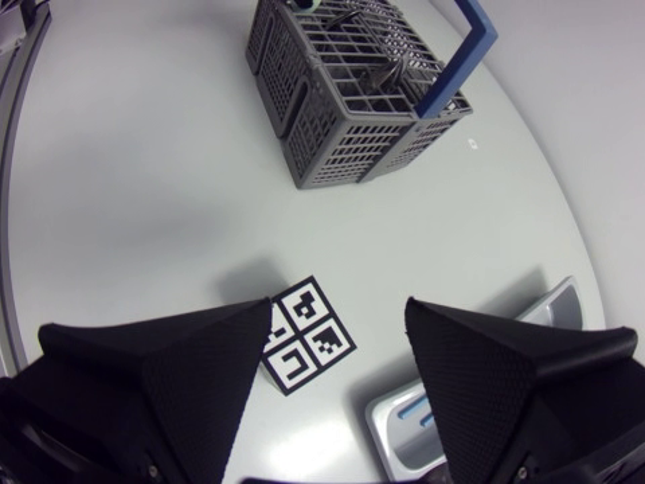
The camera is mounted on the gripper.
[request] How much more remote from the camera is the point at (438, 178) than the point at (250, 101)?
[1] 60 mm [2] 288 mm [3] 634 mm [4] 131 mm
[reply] 1
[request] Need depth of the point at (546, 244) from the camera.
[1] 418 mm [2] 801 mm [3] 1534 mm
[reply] 1
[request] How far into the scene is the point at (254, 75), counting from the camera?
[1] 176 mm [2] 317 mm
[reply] 2
